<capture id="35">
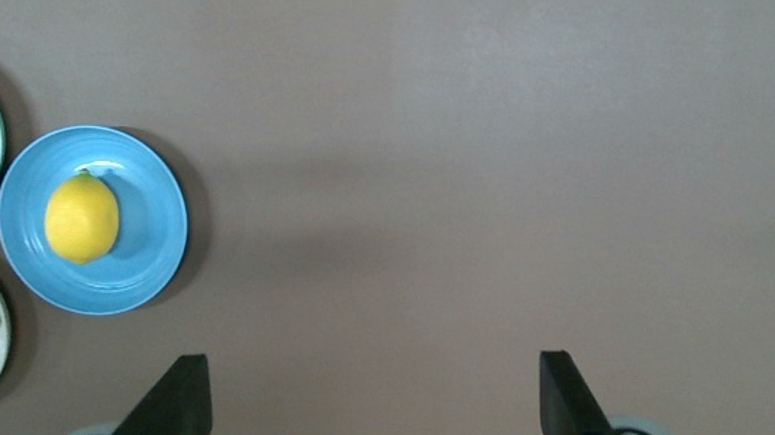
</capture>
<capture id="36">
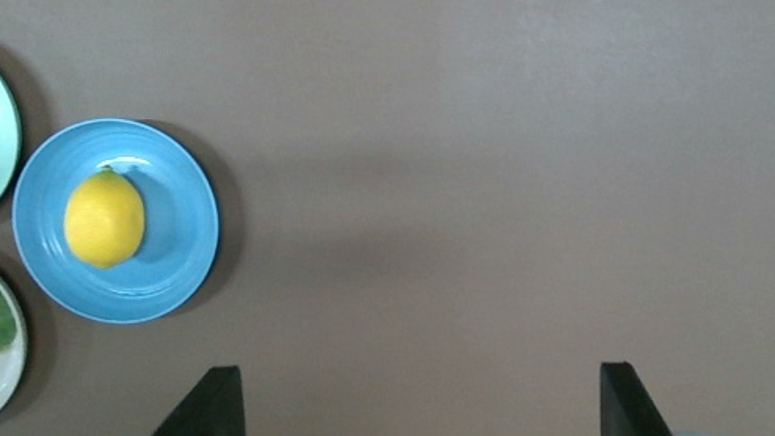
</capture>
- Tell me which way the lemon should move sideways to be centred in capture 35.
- right
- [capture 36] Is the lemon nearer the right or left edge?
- left
